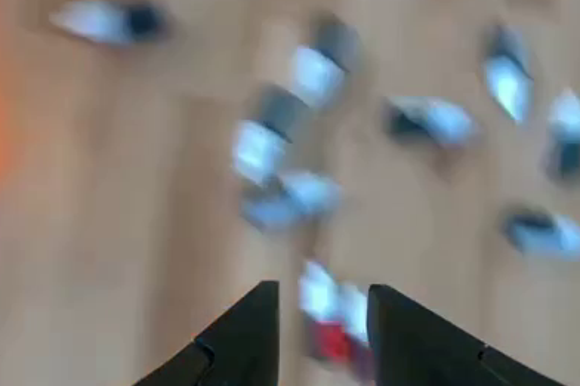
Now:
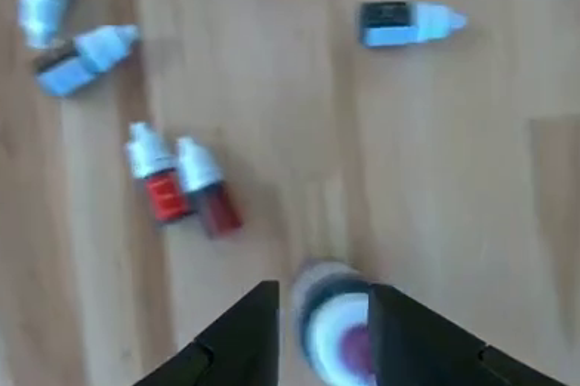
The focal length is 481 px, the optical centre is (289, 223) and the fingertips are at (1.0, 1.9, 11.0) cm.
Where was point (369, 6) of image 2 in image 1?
[518, 210]
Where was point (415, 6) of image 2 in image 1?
[555, 220]
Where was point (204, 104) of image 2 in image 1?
[373, 258]
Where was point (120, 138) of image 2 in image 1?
[296, 271]
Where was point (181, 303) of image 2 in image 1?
out of view
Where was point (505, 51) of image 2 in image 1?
out of view
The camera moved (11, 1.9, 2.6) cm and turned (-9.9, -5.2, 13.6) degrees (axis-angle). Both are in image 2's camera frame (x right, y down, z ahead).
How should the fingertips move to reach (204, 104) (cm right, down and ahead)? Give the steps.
Match in image 1: (373, 258)
Lens distortion: small
With the camera's turn undone = (373, 258) rotated by (9.9, 5.2, -13.6) degrees = (415, 149)
Disparity in x = 415 − 204 = 211 px
Pixels from centre = 415 − 289 = 126 px
Depth = (focal length × move right − pixels from centre × move ahead) / disparity = (481 × 11 − 126 × 2.6) / 211 = (5291 − 327.6) / 211 = 4963.4 / 211 = 23.5 cm
Right of the camera = (x − centre x) × depth / focal length = (204 − 289) × 23.5 / 481 = -4.2 cm
Down from the camera = (y − centre y) × depth / focal length = (104 − 223) × 23.5 / 481 = -5.8 cm
Offset = (right, down, depth) − fingertips = (-4.2, -5.8, 23.5) − (1.0, 1.9, 11.0) = (-5.2, -7.7, 12.5) cm
Between the fingers? no
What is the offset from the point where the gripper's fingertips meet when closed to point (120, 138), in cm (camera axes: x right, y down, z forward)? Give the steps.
Match in image 1: (296, 271)
Lens distortion: small
With the camera's turn undone = (296, 271) rotated by (9.9, 5.2, -13.6) degrees = (341, 180)
Disparity in x = 341 − 120 = 221 px
Pixels from centre = 341 − 289 = 52 px
Depth = (focal length × move right − pixels from centre × move ahead) / disparity = (481 × 11 − 52 × 2.6) / 221 = (5291 − 135.2) / 221 = 5155.8 / 221 = 23.3 cm
Right of the camera = (x − centre x) × depth / focal length = (120 − 289) × 23.3 / 481 = -8.2 cm
Down from the camera = (y − centre y) × depth / focal length = (138 − 223) × 23.3 / 481 = -4.1 cm
Offset = (right, down, depth) − fingertips = (-8.2, -4.1, 23.3) − (1.0, 1.9, 11.0) = (-9.2, -6.0, 12.3) cm
Between the fingers? no
